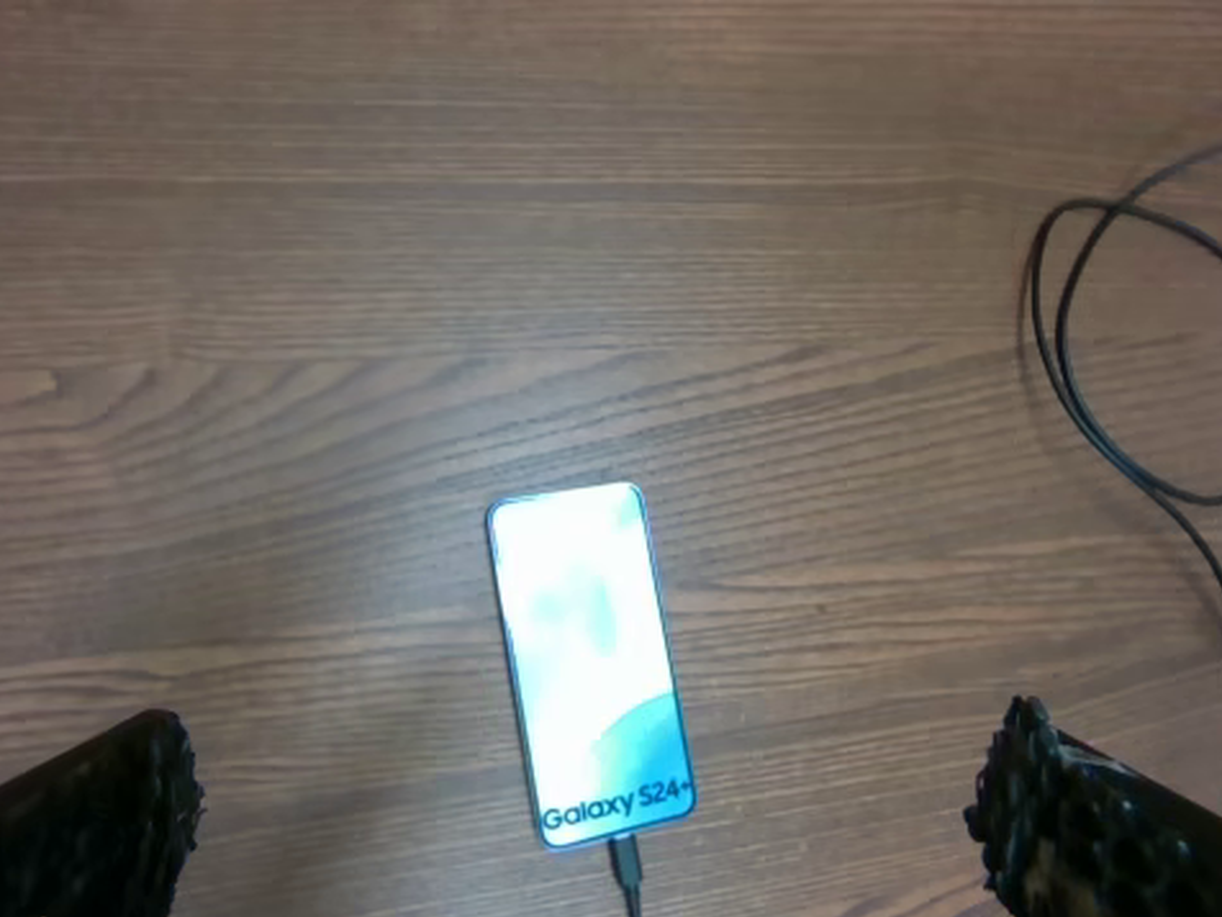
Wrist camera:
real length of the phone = 15.6cm
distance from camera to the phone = 38.9cm
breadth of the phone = 7.4cm
